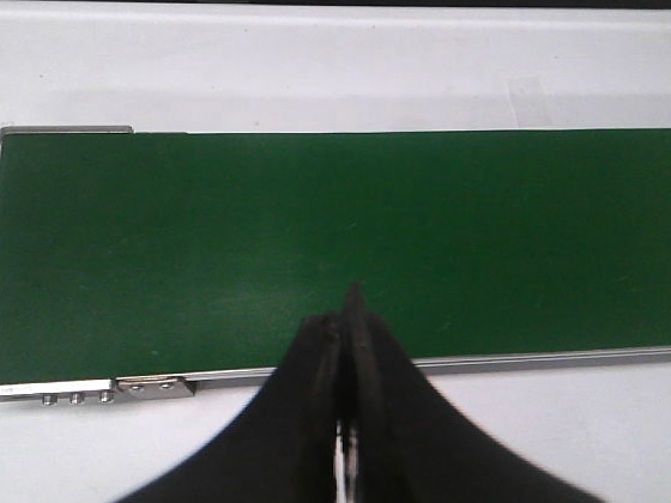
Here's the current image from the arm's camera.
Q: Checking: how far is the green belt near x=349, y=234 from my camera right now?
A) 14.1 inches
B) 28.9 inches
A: A)
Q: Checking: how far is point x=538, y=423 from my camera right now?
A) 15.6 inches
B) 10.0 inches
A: A)
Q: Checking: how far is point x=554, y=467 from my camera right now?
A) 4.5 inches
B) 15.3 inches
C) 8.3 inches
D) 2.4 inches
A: B)
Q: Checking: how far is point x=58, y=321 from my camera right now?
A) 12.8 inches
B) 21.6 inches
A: A)
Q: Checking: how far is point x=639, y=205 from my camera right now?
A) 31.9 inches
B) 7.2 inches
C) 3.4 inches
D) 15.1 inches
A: D)
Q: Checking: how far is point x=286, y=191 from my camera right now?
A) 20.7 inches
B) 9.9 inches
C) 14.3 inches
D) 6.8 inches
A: C)
